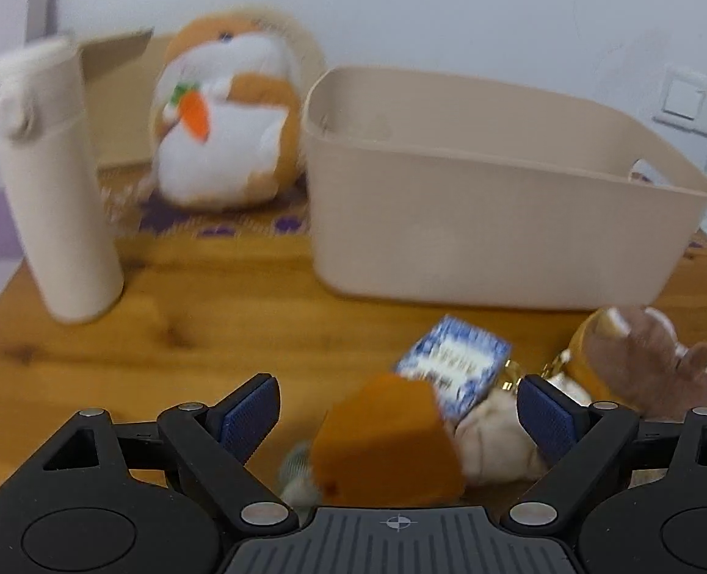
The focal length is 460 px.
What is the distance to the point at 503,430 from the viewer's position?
18.8cm

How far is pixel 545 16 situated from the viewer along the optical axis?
43.4 cm

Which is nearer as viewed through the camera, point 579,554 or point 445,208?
point 579,554

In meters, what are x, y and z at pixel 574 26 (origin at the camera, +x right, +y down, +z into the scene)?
(0.261, -0.318, 0.439)

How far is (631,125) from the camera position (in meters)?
0.359

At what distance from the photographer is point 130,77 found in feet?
1.357

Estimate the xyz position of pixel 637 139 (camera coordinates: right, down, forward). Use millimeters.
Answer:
(266, -139, 354)

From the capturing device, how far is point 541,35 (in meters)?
0.449

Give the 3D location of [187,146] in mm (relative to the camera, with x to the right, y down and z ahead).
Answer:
(-133, -108, 329)

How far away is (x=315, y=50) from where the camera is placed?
0.348 metres

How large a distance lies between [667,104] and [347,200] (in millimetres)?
548

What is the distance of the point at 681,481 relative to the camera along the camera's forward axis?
5.6 cm

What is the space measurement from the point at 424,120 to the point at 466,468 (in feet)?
1.077

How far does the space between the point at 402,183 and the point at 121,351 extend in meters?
0.203

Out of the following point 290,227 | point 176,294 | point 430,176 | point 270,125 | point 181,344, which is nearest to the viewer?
point 430,176

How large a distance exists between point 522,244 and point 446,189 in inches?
2.51

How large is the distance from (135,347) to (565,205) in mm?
277

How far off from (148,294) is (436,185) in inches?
8.48

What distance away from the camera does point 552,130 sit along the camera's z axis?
0.405 meters

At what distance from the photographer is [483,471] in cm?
18.6

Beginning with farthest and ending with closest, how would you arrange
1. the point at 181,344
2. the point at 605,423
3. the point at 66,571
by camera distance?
the point at 181,344, the point at 605,423, the point at 66,571

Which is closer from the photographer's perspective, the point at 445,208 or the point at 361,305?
the point at 445,208

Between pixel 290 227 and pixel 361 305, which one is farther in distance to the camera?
pixel 290 227
